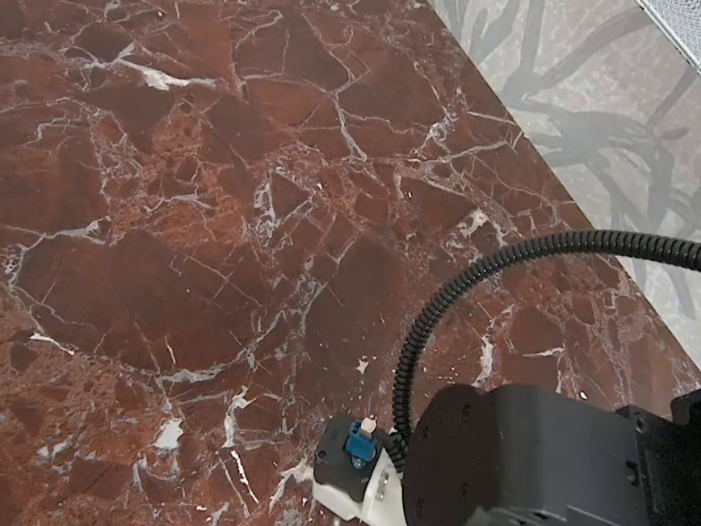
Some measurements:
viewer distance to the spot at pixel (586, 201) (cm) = 75.4
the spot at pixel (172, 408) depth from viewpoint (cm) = 35.2
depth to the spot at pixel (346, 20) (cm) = 65.8
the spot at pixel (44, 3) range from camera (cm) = 46.7
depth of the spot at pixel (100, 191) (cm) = 40.5
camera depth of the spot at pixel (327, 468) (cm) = 27.3
